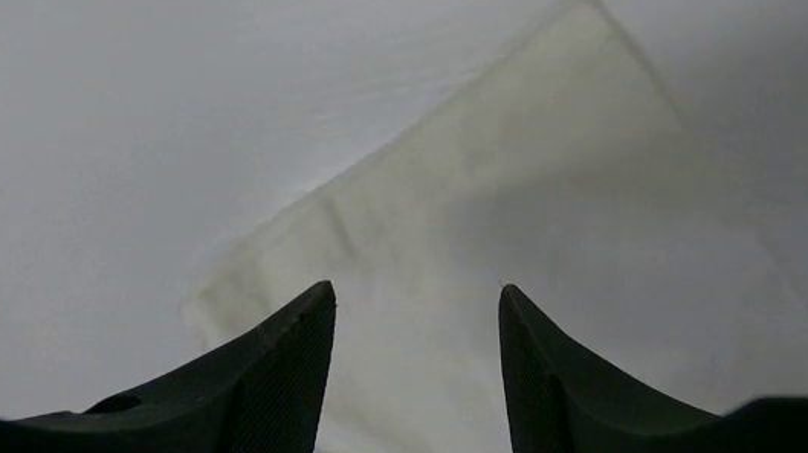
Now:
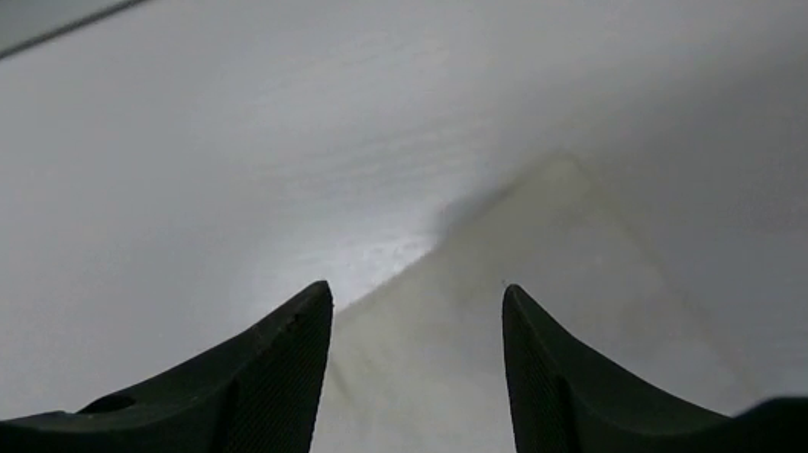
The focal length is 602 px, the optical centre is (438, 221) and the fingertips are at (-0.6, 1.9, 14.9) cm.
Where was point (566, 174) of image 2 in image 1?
[587, 18]
